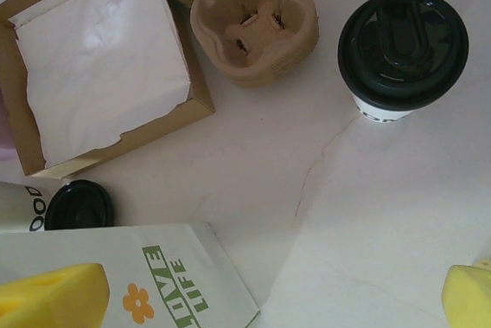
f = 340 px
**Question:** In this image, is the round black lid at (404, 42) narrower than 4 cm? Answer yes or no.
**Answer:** no

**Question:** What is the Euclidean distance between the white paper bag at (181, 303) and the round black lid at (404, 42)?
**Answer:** about 23.9 cm

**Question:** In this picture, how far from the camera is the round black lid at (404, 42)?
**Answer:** about 23.0 cm

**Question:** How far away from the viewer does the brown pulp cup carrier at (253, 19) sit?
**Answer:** about 34.9 cm

